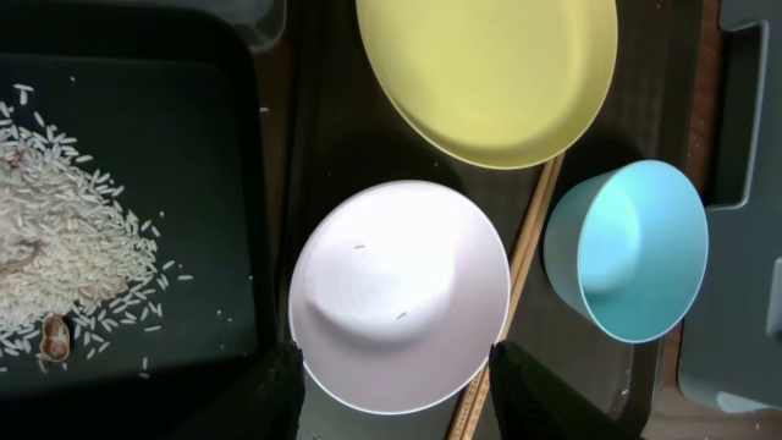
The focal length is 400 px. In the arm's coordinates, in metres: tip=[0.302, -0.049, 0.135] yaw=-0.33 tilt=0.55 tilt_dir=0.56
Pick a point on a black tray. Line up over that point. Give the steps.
Black tray: at (155, 103)
Going straight down, the gripper lands at: (310, 277)
Error right in the image ≈ -0.073 m
Error up in the image ≈ 0.088 m
Image right, in the arm's axes = (cos(yaw), sin(yaw)) = (cos(-0.33), sin(-0.33)) = (0.946, -0.324)
Image up, in the arm's axes = (-sin(yaw), cos(yaw)) = (0.324, 0.946)
Move = error right × image right + error up × image up = -0.073 × (0.946, -0.324) + 0.088 × (0.324, 0.946) = (-0.041, 0.107) m
Goal = tip + move = (0.302, -0.049) + (-0.041, 0.107) = (0.261, 0.058) m
Distance to move = √((-0.041)² + 0.107²) = 0.115 m
Already lined up (within 0.02 m)? 0.115 ≥ 0.02, so no
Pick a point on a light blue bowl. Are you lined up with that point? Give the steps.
Light blue bowl: at (626, 242)
Going straight down, the gripper lands at: (310, 277)
Error right in the image ≈ 0.243 m
Error up in the image ≈ 0.012 m
Image right, in the arm's axes = (cos(yaw), sin(yaw)) = (cos(-0.33), sin(-0.33)) = (0.946, -0.324)
Image up, in the arm's axes = (-sin(yaw), cos(yaw)) = (0.324, 0.946)
Move = error right × image right + error up × image up = 0.243 × (0.946, -0.324) + 0.012 × (0.324, 0.946) = (0.234, -0.067) m
Goal = tip + move = (0.302, -0.049) + (0.234, -0.067) = (0.536, -0.116) m
Distance to move = √(0.234² + (-0.067)²) = 0.243 m
Lined up (within 0.02 m)? 0.243 ≥ 0.02, so no
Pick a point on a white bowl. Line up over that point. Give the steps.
White bowl: at (400, 285)
Going straight down, the gripper lands at: (310, 277)
Error right in the image ≈ 0.059 m
Error up in the image ≈ -0.011 m
Image right, in the arm's axes = (cos(yaw), sin(yaw)) = (cos(-0.33), sin(-0.33)) = (0.946, -0.324)
Image up, in the arm's axes = (-sin(yaw), cos(yaw)) = (0.324, 0.946)
Move = error right × image right + error up × image up = 0.059 × (0.946, -0.324) + (-0.011) × (0.324, 0.946) = (0.052, -0.030) m
Goal = tip + move = (0.302, -0.049) + (0.052, -0.030) = (0.354, -0.079) m
Distance to move = √(0.052² + (-0.030)²) = 0.060 m
Already lined up (within 0.02 m)? 0.060 ≥ 0.02, so no
